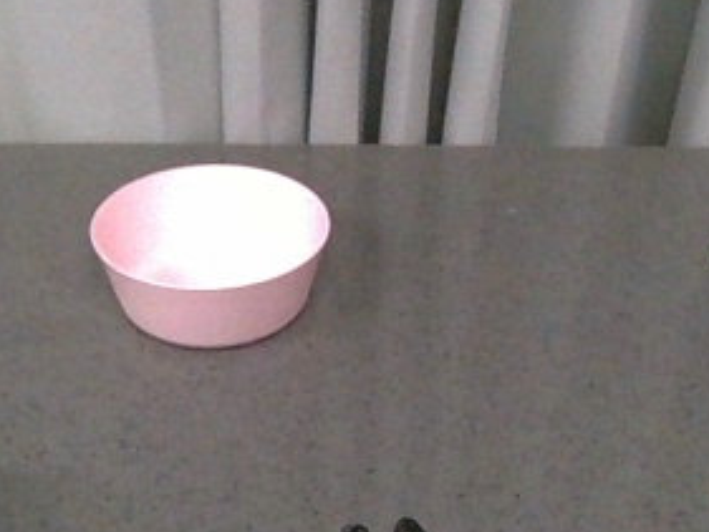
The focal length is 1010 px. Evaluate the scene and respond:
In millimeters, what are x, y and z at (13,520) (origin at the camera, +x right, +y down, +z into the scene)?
(-137, 102, 390)

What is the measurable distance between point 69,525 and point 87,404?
0.250 ft

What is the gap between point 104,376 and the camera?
1.549 feet

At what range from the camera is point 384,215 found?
61.4cm

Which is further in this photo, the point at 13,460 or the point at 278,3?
the point at 278,3

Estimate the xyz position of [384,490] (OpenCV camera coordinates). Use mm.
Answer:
(12, 93, 414)

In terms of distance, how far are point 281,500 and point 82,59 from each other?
14.57 inches

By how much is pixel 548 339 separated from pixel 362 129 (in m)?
0.25

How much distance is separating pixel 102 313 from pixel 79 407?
7.5cm

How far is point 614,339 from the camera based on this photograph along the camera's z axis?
514 millimetres

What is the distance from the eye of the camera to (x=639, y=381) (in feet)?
1.59

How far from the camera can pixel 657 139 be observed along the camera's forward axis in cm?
73.6

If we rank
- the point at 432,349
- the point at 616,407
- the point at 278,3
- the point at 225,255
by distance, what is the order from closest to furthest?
the point at 616,407 < the point at 432,349 < the point at 225,255 < the point at 278,3

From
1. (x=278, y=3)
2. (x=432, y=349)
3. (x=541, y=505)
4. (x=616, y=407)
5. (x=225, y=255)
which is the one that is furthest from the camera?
(x=278, y=3)

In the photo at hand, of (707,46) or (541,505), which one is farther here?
(707,46)

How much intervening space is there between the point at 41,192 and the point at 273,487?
30.1 cm

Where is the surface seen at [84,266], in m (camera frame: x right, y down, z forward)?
(-0.151, 0.000, 0.555)

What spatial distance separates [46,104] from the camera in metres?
0.68

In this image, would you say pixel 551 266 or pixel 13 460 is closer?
pixel 13 460

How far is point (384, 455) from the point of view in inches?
17.03

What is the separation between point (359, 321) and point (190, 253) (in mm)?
107

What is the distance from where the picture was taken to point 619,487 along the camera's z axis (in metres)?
0.42

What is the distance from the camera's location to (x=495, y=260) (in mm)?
573
